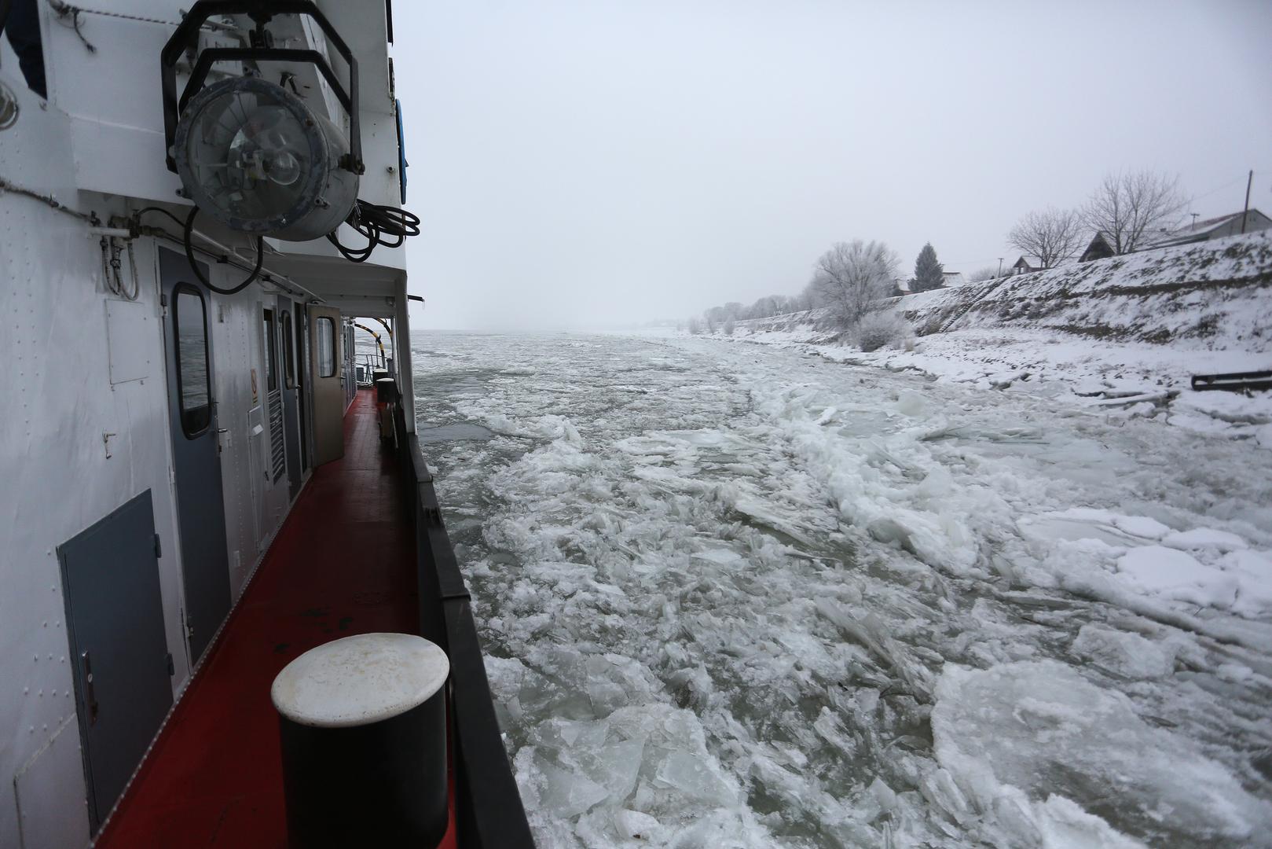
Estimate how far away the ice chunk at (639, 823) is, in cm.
381.6
